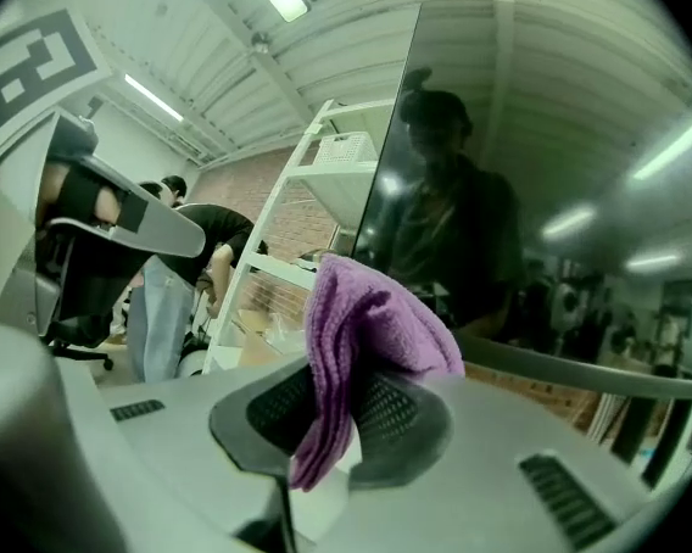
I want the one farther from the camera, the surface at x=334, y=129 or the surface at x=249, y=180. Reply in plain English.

It would be the surface at x=249, y=180.

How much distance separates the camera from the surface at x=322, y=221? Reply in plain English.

Looks like 1.44 m.

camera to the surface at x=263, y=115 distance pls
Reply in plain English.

It's about 1.88 m away.

